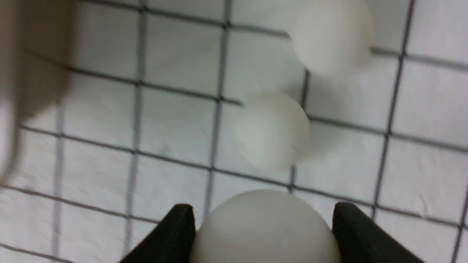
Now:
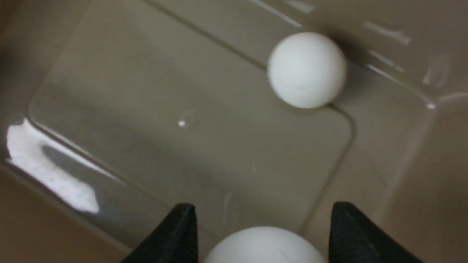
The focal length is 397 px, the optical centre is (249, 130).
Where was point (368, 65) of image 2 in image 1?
out of view
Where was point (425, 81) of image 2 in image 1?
out of view
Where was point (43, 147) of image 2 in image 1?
out of view
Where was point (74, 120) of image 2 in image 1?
out of view
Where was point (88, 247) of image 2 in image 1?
out of view
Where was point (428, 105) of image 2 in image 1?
out of view
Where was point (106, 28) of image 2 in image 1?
out of view
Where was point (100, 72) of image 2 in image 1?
out of view
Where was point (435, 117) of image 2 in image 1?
out of view
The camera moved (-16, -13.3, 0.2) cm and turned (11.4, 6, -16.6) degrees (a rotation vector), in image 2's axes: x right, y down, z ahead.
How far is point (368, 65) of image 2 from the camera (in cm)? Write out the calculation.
Match in image 1: out of view, so can't triangulate
Estimated depth ≈ 23.0 cm
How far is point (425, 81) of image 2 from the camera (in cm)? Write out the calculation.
Match in image 1: out of view, so can't triangulate
Estimated depth ≈ 22.2 cm
